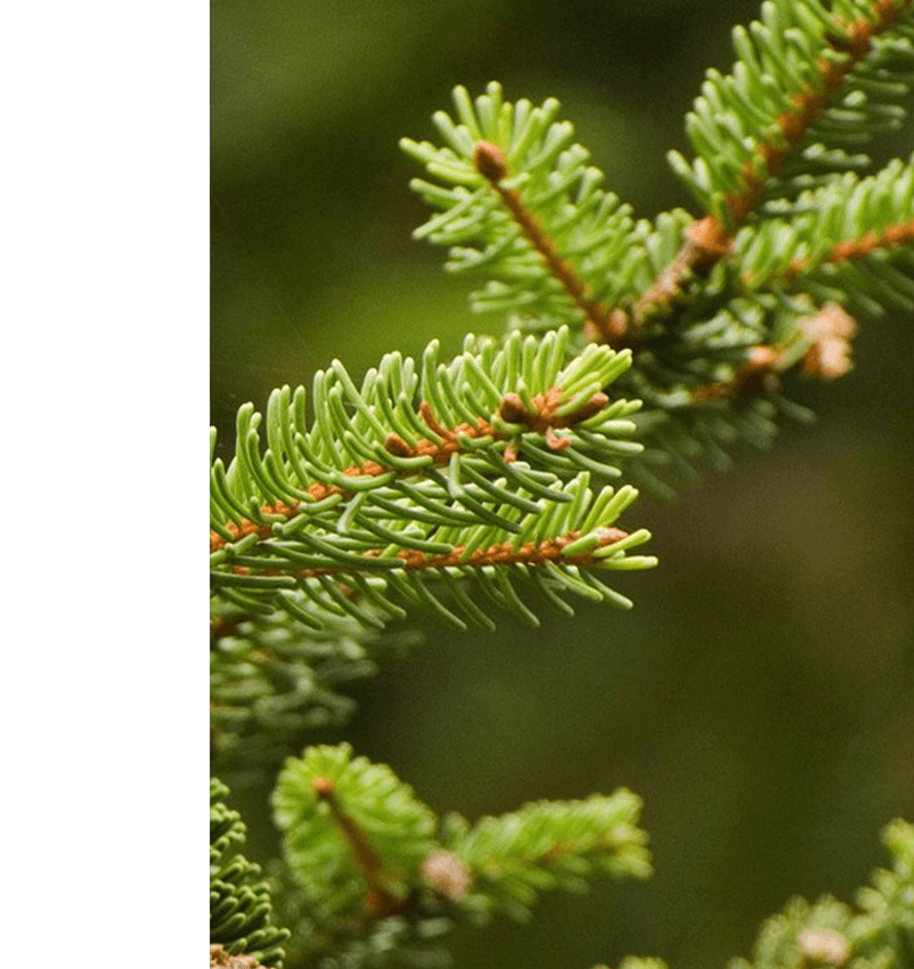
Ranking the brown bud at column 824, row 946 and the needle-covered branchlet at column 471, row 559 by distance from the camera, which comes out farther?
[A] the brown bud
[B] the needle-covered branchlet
A
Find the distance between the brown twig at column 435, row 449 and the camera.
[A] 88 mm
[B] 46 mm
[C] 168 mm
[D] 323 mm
D
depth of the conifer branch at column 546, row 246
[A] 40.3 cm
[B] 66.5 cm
A
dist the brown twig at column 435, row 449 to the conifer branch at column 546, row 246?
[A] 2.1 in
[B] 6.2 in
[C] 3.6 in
C
